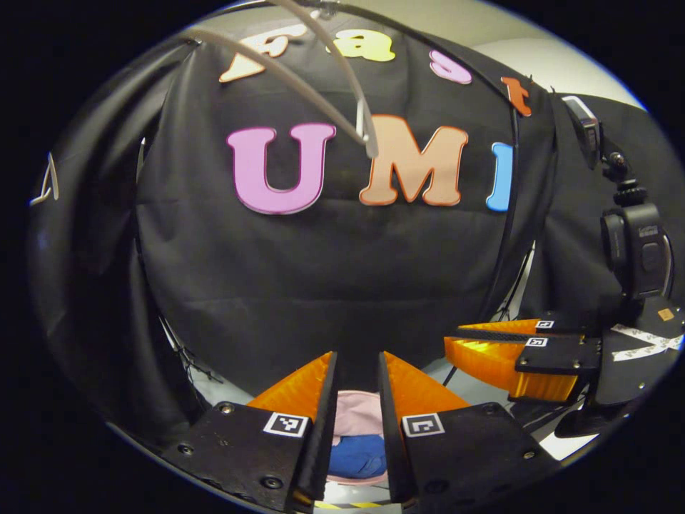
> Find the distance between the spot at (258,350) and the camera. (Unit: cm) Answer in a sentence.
The spot at (258,350) appears at a camera distance of 68.4 centimeters.
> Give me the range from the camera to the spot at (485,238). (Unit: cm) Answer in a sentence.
From the lens, the spot at (485,238) is about 66.0 centimeters away.
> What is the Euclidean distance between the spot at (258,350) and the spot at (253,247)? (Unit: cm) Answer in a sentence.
The distance from the spot at (258,350) to the spot at (253,247) is 40.4 centimeters.
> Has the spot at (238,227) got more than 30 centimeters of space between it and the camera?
Yep.
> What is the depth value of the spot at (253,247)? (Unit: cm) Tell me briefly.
The depth of the spot at (253,247) is 59.2 centimeters.
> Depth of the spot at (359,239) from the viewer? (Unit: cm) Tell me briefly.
The depth at the spot at (359,239) is 62.9 centimeters.
